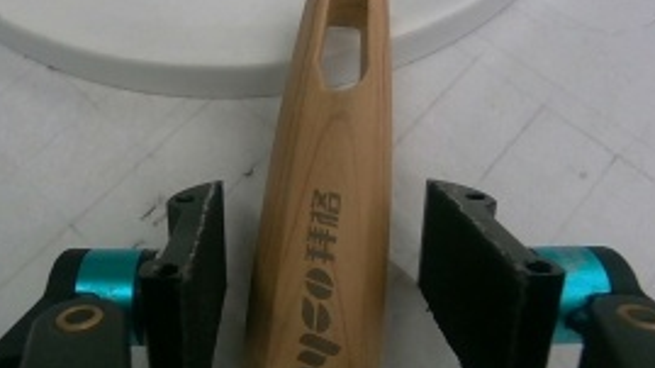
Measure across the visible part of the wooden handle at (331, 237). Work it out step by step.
Actual size ~ 2.2 cm
Endpoints: (259, 230), (387, 243)
Size in the image = sqrt((387 - 259)**2 + (243 - 230)**2) = 129 px
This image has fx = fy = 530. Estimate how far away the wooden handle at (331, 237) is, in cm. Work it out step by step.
Distance from the camera = focal length * actual size / size in the image = 530 * 2.2 / 129 = 9.0 cm
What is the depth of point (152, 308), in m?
0.07
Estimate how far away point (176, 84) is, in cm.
12.2
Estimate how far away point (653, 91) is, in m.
0.13
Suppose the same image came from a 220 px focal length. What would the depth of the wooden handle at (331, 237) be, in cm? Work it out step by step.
Distance from the camera = focal length * actual size / size in the image = 220 * 2.2 / 129 = 3.8 cm
